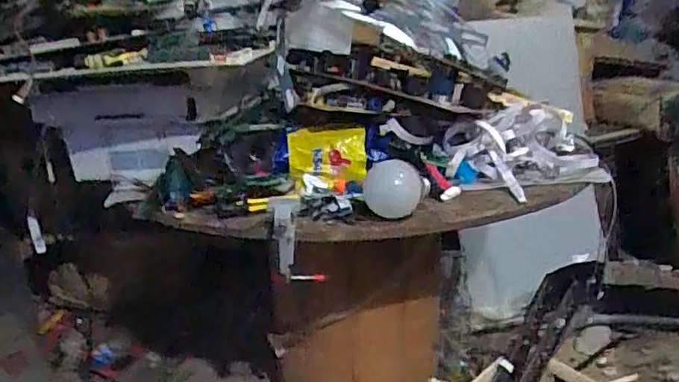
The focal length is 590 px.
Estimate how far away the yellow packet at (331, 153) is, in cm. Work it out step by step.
Edges: (288, 153), (366, 153)
Physical span ~ 10.0 cm
Span in the image = 366 - 288 = 78 px
Distance from the camera = focal length * physical span / span in the image = 590 * 10.0 / 78 = 75.6 cm
